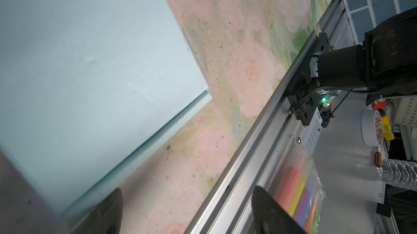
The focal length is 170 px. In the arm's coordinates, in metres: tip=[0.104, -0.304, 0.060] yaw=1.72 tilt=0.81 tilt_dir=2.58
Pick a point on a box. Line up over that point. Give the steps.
Box: at (67, 56)
Where the gripper would land: (146, 171)
Offset right in the image ≈ -0.058 m
Offset up in the image ≈ 0.066 m
Image right, in the arm's axes = (cos(yaw), sin(yaw)) = (cos(1.72), sin(1.72)) = (-0.149, 0.989)
Image up, in the arm's axes = (-sin(yaw), cos(yaw)) = (-0.989, -0.149)
Move = offset right × image right + offset up × image up = -0.058 × (-0.149, 0.989) + 0.066 × (-0.989, -0.149) = (-0.057, -0.067) m
Goal = tip + move = (0.104, -0.304) + (-0.057, -0.067) = (0.047, -0.371) m
Length of the move = √((-0.057)² + (-0.067)²) = 0.088 m
Already lined up (within 0.02 m)? 0.088 ≥ 0.02, so no
